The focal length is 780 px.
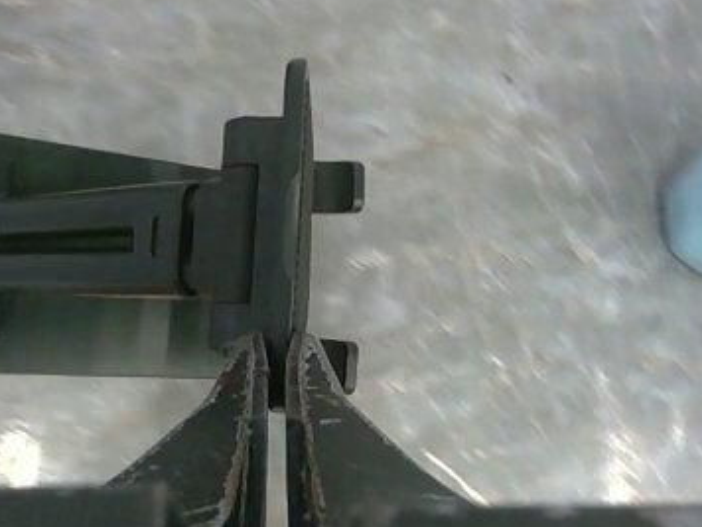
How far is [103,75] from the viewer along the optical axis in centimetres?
35.1

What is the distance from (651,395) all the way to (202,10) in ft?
0.978

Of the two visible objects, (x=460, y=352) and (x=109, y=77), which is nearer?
(x=109, y=77)

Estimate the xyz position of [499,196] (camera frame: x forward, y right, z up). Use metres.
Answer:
(0.401, 0.075, 0.034)

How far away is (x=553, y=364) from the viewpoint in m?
0.395

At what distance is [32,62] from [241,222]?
0.239 metres

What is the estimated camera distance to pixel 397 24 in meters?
0.400

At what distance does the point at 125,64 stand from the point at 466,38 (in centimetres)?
17.7

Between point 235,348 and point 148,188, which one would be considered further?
point 148,188

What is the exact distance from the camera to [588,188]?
0.417 meters

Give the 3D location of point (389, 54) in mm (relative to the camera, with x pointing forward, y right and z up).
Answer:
(396, 19, 107)

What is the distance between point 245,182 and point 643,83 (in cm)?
34.6

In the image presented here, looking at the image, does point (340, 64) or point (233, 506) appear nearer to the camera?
point (233, 506)

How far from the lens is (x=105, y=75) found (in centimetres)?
35.1

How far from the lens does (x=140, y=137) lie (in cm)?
35.1

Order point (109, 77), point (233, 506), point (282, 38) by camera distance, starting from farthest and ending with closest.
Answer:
point (282, 38), point (109, 77), point (233, 506)

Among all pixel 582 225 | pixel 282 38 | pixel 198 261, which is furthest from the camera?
pixel 582 225

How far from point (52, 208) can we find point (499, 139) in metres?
0.271

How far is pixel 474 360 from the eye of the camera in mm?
383

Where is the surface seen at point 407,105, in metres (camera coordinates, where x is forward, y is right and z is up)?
(0.394, 0.028, 0.080)

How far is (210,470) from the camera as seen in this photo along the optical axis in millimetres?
83

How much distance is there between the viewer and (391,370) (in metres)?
0.369

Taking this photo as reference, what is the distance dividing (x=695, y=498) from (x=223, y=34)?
332 millimetres
